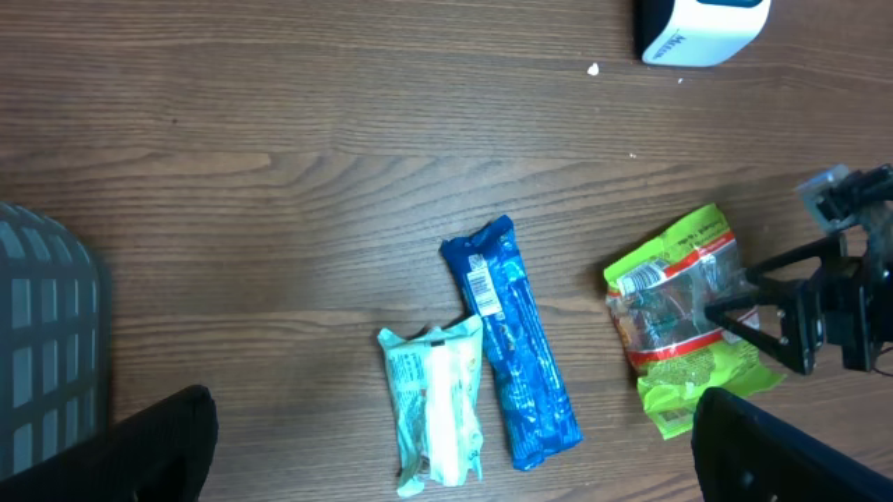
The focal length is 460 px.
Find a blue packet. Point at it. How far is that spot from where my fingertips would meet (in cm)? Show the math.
Where the fingertips would meet: at (443, 412), depth ≈ 9.5 cm
Blue packet: at (482, 255), depth ≈ 35.4 cm
Ahead = object depth - fingertip depth = 35.4 - 9.5 = 25.9 cm
Right of the fingertips ≈ 2.7 cm
Down from the fingertips ≈ -3.1 cm
Straight-line distance = √(ahead² + right² + down²) = √(25.9² + 2.7² + (-3.1)²) = 26.2 cm
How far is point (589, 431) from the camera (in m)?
0.392
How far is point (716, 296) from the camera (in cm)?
38.6
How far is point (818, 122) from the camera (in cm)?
45.3
